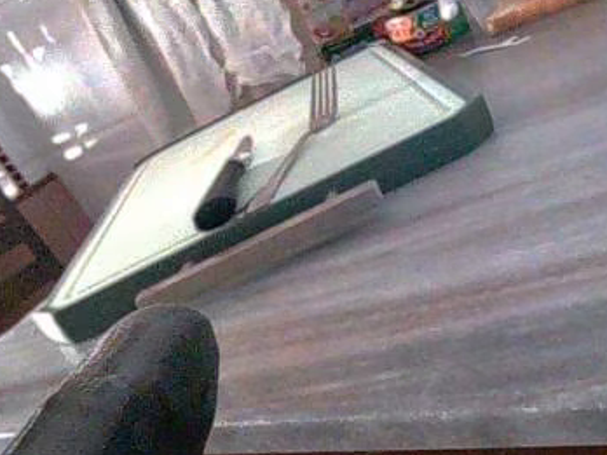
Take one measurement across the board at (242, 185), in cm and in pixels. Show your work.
Actual span: about 26.8 cm
Edge pixels: (64, 275), (446, 84)
Span in the image = sqrt((446 - 64)^2 + (275 - 84)^2) = 427 px
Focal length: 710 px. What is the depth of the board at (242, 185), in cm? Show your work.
Depth = focal length * actual span / span in the image = 710 * 26.8 / 427 = 44.6 cm
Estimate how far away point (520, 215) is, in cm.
29.5
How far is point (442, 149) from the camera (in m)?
0.384
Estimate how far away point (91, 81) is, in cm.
107.3
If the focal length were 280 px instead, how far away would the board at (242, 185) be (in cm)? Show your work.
Depth = focal length * actual span / span in the image = 280 * 26.8 / 427 = 17.6 cm
